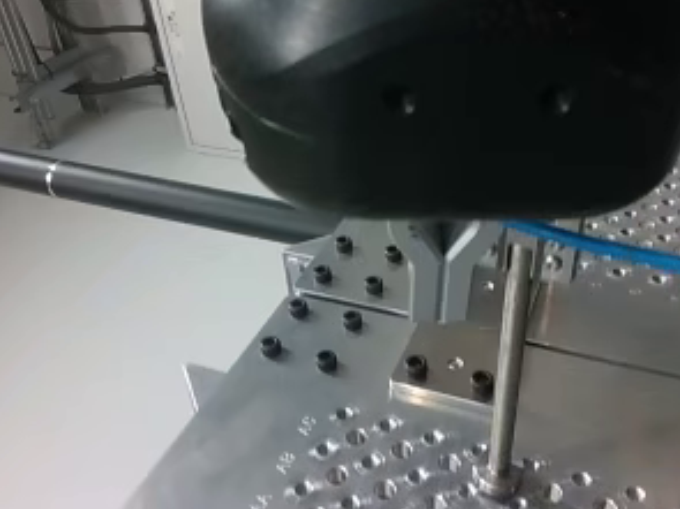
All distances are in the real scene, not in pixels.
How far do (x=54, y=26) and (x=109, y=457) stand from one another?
1403mm

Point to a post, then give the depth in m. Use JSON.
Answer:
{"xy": [512, 360], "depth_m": 0.228}

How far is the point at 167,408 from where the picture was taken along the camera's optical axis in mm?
1300

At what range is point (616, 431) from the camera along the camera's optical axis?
0.931 ft

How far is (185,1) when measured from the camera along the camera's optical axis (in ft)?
5.706

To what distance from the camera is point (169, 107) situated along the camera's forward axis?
2.269 m

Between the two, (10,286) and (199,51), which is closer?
(10,286)

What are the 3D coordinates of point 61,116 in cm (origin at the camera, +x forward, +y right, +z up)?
(225.0, -86.3, 42.9)

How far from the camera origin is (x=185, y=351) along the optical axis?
1.415m

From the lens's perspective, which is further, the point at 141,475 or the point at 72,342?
the point at 72,342

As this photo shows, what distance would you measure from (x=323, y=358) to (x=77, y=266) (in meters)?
1.466

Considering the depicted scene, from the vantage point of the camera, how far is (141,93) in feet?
7.514

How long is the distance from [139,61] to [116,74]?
10.8 cm

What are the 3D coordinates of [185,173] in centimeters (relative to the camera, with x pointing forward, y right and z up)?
(193.4, -41.7, 21.9)

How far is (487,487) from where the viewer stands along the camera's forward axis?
0.871 ft

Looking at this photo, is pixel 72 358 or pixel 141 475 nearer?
pixel 141 475

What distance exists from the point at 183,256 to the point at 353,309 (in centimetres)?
135.6

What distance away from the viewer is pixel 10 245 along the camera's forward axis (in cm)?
176.1
